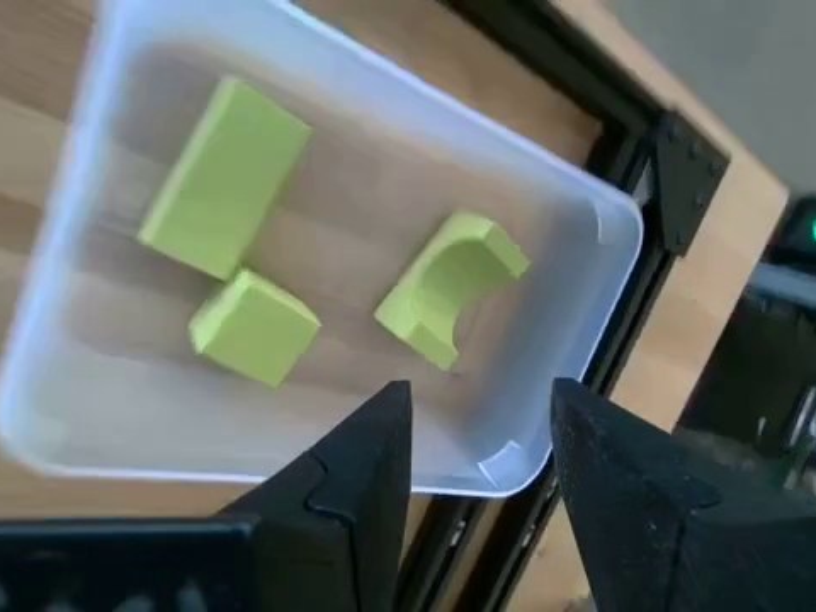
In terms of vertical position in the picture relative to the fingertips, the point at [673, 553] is further down.
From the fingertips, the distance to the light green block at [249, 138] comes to 12.6 centimeters.
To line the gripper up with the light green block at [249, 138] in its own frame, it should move 7.2 centimeters to the left and 4.4 centimeters up.
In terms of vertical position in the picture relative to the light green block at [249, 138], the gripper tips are further down.
